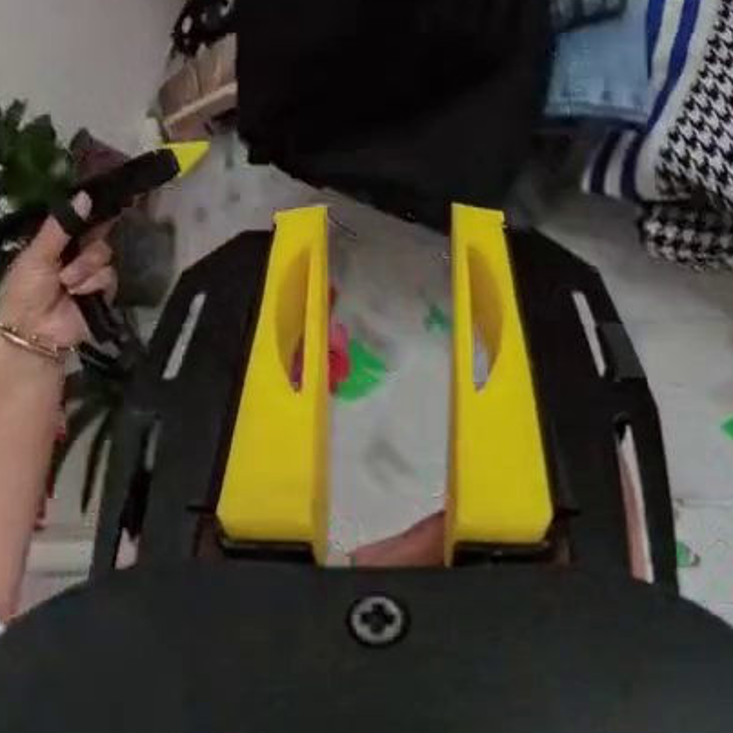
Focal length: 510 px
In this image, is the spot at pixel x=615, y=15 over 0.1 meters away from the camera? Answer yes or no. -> yes
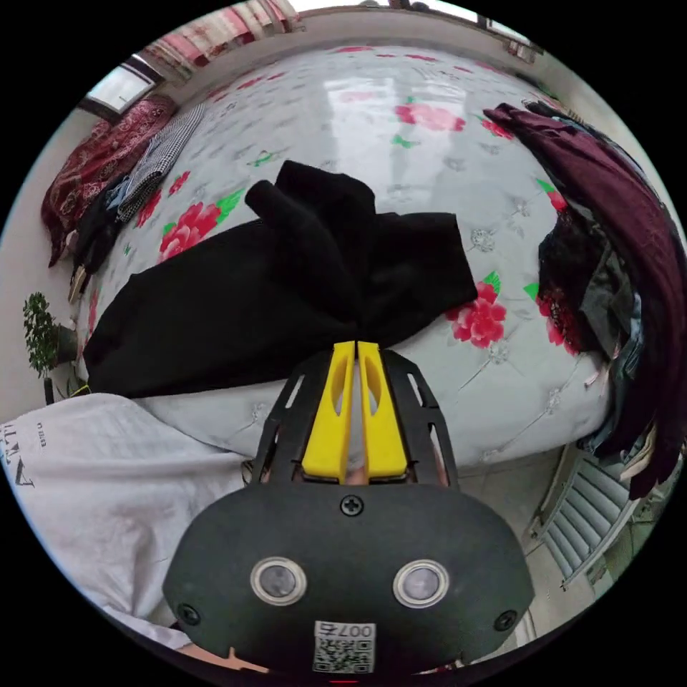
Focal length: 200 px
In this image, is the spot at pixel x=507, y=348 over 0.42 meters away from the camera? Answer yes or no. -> no
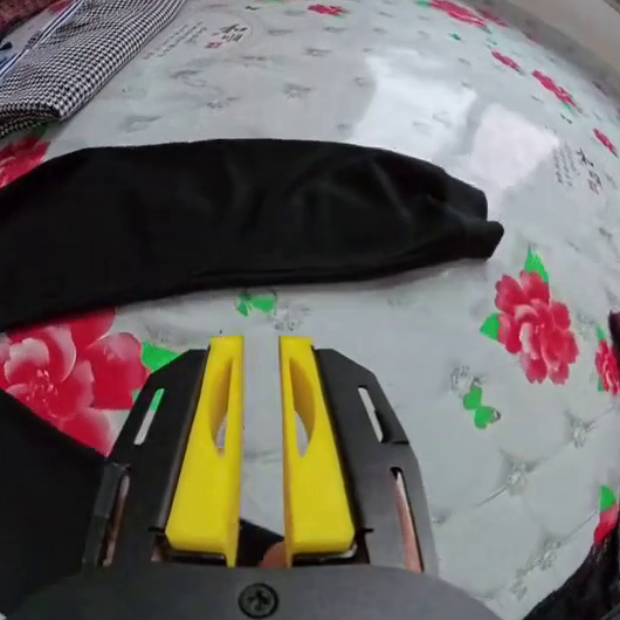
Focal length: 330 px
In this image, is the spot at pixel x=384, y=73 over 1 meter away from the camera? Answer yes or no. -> no
